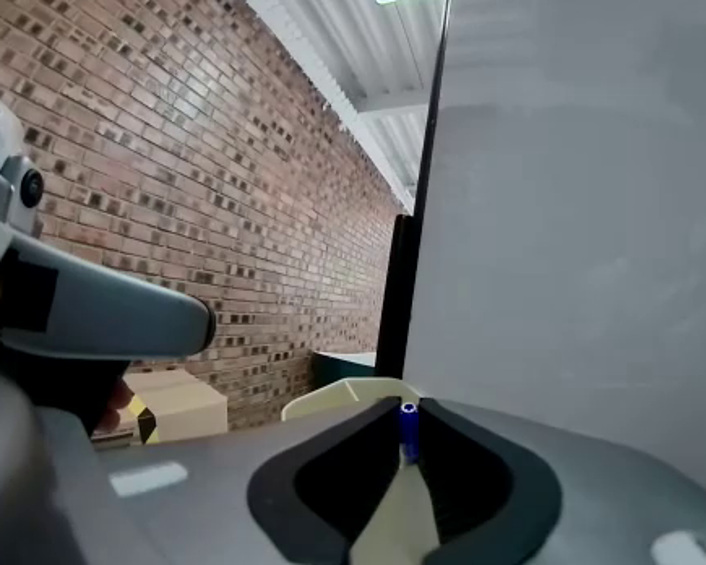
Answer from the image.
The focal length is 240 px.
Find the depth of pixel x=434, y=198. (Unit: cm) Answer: 22.1 cm
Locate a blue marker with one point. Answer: x=406, y=427
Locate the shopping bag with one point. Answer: no shopping bag in this image
